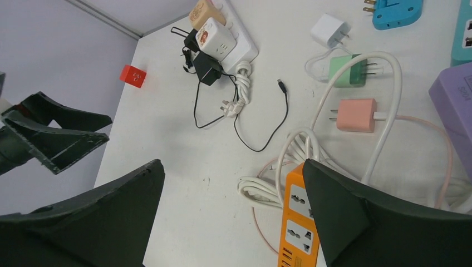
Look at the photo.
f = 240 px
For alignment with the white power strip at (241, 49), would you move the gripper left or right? Right
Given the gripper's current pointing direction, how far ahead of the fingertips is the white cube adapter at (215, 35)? 14 in
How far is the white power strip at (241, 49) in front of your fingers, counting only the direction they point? 14 in
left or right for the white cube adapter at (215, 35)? Left
